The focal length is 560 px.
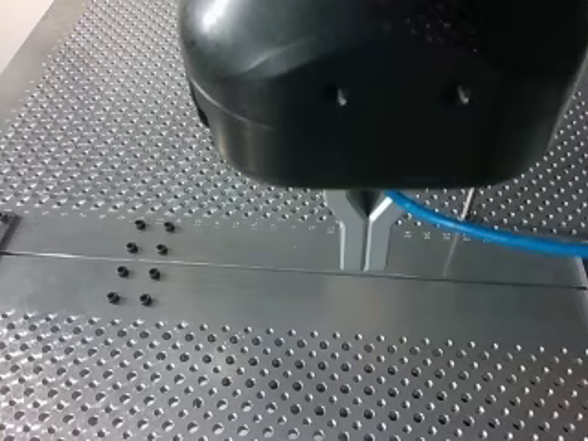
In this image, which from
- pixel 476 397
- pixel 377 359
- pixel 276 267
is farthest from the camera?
pixel 276 267

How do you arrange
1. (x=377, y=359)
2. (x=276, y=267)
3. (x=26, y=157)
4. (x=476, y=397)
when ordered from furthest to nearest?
(x=26, y=157) > (x=276, y=267) > (x=377, y=359) > (x=476, y=397)

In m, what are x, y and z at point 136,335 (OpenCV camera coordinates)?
(-0.139, 0.102, 0.500)

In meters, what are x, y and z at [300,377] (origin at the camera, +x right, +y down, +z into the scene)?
(0.005, 0.133, 0.469)

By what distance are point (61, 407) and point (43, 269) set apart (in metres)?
0.147

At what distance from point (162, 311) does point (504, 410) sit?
310 mm

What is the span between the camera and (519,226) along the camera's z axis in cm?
57.4

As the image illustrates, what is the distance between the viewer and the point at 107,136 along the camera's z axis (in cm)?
68.1

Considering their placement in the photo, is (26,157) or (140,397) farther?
(26,157)

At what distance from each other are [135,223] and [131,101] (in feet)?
0.690

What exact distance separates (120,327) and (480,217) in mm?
375

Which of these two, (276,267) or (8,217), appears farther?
(8,217)

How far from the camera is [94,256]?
1.840 ft

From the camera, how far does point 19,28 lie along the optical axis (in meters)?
0.865

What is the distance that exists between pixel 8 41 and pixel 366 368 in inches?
28.16

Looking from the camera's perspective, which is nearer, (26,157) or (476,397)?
(476,397)

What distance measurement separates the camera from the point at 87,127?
69.2cm

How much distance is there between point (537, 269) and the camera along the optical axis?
538 mm

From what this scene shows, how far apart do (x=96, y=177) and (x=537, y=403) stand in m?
0.500

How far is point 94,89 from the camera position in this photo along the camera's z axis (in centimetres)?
74.4

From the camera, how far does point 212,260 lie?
55.5 cm

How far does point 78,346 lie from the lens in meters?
0.495

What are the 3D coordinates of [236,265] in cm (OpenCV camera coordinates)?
(-5.7, 4.4, 55.0)
